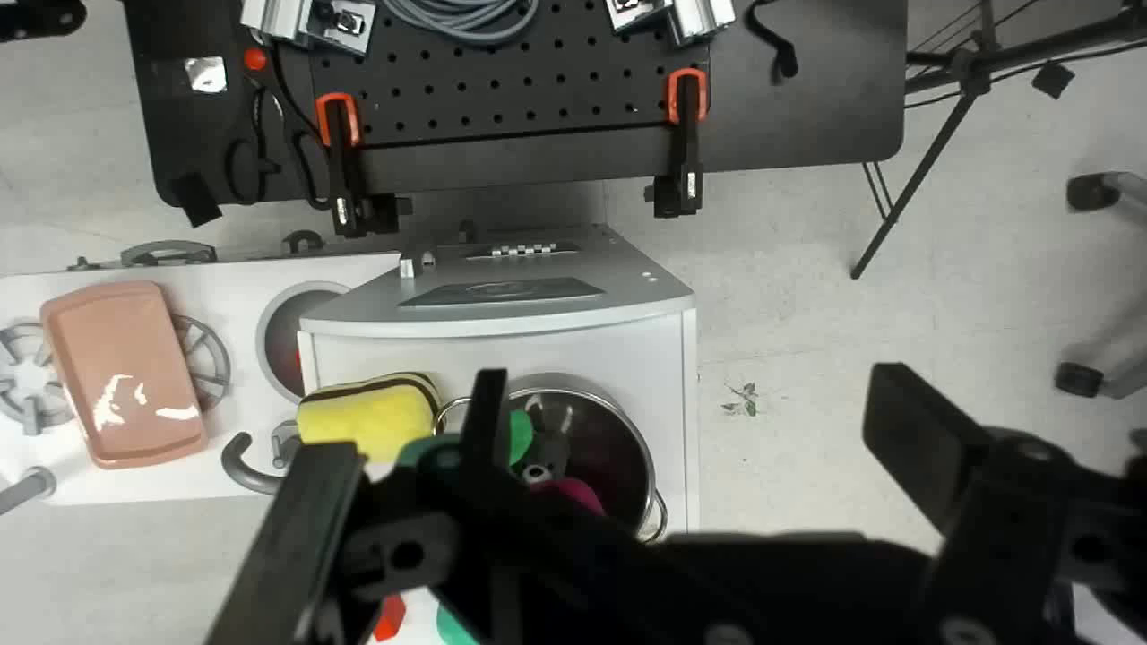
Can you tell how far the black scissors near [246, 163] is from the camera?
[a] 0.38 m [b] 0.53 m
b
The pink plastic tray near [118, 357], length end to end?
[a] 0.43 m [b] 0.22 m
b
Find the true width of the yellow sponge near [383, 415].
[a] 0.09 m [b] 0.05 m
b
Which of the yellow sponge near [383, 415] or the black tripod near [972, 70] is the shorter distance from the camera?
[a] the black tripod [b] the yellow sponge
b
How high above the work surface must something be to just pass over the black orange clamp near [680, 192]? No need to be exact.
0.03 m
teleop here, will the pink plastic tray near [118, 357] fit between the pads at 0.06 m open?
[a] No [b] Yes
a
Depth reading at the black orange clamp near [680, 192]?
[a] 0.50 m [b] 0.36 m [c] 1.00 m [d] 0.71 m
a
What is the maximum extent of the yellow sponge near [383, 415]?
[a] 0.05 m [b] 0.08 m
b
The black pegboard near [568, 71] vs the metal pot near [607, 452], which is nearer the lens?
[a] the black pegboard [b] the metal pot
b
